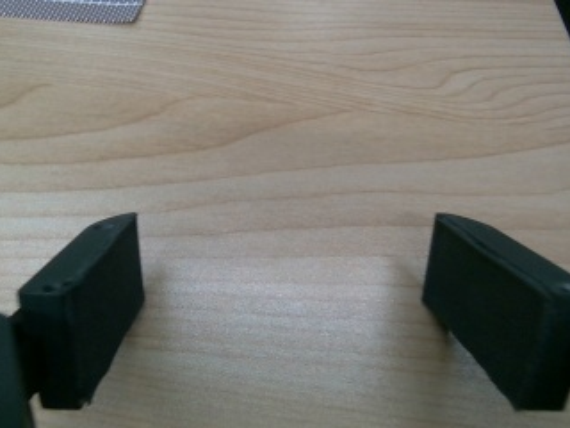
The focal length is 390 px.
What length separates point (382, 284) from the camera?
0.109 m

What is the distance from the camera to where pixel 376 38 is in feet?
0.517

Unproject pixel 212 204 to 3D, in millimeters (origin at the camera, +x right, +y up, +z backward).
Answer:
(-22, 3, -116)

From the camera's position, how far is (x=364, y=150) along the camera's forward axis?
0.130m

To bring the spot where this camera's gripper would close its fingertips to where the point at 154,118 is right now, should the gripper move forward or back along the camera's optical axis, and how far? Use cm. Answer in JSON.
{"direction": "forward", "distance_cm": 1.8}

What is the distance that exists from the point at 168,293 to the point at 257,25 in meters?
0.114

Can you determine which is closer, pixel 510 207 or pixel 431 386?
pixel 431 386

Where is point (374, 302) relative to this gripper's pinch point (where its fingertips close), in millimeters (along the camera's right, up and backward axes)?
(25, -17, 7)

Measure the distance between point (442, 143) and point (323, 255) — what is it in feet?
0.194

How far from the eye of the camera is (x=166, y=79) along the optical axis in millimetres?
140

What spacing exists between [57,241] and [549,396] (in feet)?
0.386

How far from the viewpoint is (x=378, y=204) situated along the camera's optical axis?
4.75 inches

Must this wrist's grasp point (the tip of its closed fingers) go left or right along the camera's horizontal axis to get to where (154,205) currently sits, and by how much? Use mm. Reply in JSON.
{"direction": "left", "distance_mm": 39}

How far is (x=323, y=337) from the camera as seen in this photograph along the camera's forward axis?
0.100 m

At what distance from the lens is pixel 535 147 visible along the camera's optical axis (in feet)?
0.446

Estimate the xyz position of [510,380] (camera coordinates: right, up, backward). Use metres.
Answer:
(0.038, -0.028, -0.069)

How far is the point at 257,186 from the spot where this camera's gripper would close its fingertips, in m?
0.019

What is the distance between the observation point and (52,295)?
0.056m

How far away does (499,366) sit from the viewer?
0.235 ft

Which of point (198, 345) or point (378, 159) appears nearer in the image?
point (198, 345)

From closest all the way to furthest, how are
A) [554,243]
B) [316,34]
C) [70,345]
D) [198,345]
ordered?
[70,345] < [198,345] < [554,243] < [316,34]

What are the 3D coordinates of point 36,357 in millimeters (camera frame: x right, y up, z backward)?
(-40, -23, -58)

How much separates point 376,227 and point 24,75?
0.138 m

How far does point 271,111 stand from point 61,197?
7.4 cm

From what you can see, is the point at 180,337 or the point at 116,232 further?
the point at 180,337

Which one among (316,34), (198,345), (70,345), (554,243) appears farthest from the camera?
(316,34)

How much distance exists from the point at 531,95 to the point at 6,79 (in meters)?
0.193
